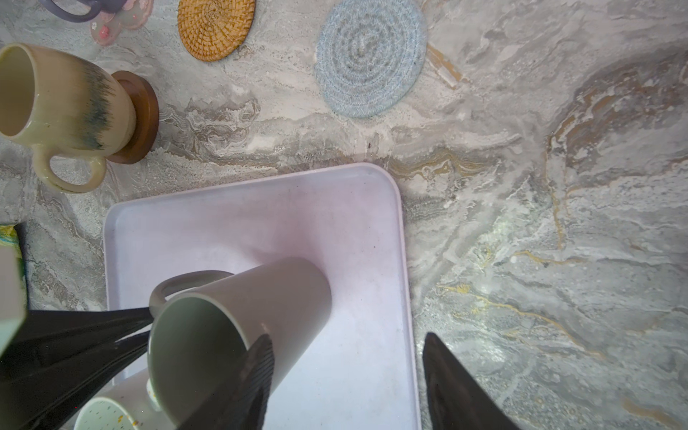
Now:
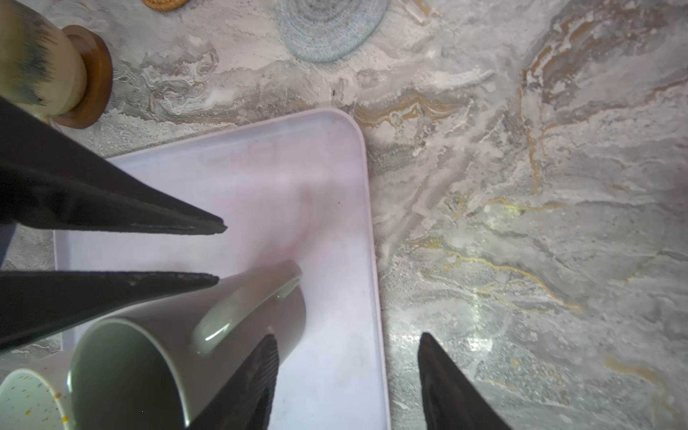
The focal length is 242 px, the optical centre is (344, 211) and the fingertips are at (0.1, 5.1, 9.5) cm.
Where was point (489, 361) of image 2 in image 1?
[514, 397]
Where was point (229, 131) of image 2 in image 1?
[272, 178]
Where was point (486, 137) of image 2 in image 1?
[513, 195]
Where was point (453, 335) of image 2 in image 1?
[480, 372]
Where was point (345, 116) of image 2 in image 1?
[380, 170]
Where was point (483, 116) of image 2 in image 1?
[510, 175]
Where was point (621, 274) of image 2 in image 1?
[639, 326]
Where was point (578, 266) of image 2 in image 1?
[598, 316]
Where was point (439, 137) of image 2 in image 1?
[469, 192]
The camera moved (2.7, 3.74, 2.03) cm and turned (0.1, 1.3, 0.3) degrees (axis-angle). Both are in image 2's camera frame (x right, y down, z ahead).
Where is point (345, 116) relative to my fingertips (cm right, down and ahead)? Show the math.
Match in image 1: (380, 170)
Lens distortion: small
With the camera's turn undone = (380, 170) rotated by (-0.1, -1.3, -0.3) degrees = (374, 170)
Parallax in y = 170 − 116 = 54 px
Pixels from centre = 170 − 211 = -41 px
Depth = (focal length × move down − pixels from centre × move ahead) ÷ parallax = (242 × 3.74 − (-41) × 2.03) ÷ 54 = (905.08 − (-83.23)) ÷ 54 = 988.31 ÷ 54 = 18.3 cm
Right of the camera ≈ 0.1 cm
Down from the camera ≈ -6.6 cm
Offset = (right, down, depth) − fingertips = (0.1, -6.6, 18.3) − (0.1, 5.1, 9.5) = (0.0, -11.7, 8.8) cm
Would closing now pinch that exact spot? no
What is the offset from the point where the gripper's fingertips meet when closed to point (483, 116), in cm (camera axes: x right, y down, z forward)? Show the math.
Match in image 1: (510, 175)
Lens distortion: small
With the camera's turn undone = (510, 175) rotated by (-0.1, -1.3, -0.3) degrees = (502, 175)
Parallax in y = 175 − 116 = 59 px
Pixels from centre = 175 − 211 = -36 px
Depth = (focal length × move down − pixels from centre × move ahead) ÷ parallax = (242 × 3.74 − (-36) × 2.03) ÷ 59 = (905.08 − (-73.08)) ÷ 59 = 978.16 ÷ 59 = 16.6 cm
Right of the camera ≈ 9.5 cm
Down from the camera ≈ -6.1 cm
Offset = (right, down, depth) − fingertips = (9.5, -6.1, 16.6) − (0.1, 5.1, 9.5) = (9.4, -11.2, 7.1) cm
Would closing now pinch that exact spot? no
